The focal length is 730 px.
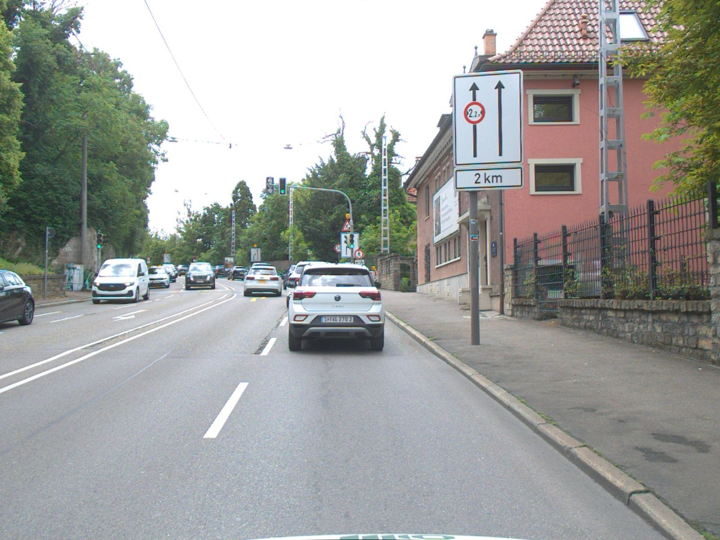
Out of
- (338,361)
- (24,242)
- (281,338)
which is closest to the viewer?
(338,361)

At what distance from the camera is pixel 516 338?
1381cm

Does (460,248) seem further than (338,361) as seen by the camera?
Yes

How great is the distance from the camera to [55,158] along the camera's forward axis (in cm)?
4219

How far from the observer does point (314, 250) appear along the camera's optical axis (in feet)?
208

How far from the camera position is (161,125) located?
6378cm

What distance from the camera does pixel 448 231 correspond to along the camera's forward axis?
29.1 metres

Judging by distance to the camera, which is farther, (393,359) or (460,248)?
(460,248)

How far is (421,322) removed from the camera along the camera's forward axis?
717 inches

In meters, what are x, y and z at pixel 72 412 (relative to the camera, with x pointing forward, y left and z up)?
(7.72, 3.05, -1.44)

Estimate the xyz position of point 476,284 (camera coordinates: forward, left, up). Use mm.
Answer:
(24763, -3974, -477)

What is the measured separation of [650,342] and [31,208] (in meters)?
35.7

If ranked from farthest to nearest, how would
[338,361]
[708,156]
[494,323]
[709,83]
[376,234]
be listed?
[376,234]
[494,323]
[338,361]
[708,156]
[709,83]

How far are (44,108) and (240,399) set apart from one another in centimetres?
4022

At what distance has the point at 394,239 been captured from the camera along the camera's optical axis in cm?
5109

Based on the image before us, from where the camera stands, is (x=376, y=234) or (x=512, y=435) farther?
(x=376, y=234)

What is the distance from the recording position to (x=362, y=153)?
5785 cm

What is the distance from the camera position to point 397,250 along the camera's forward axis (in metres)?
49.7

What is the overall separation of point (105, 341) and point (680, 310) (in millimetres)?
10491

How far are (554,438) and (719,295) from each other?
462 centimetres

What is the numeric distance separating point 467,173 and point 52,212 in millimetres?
30935

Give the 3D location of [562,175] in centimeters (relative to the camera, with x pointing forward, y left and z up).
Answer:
(2384, -664, 295)

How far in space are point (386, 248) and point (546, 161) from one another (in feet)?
80.4
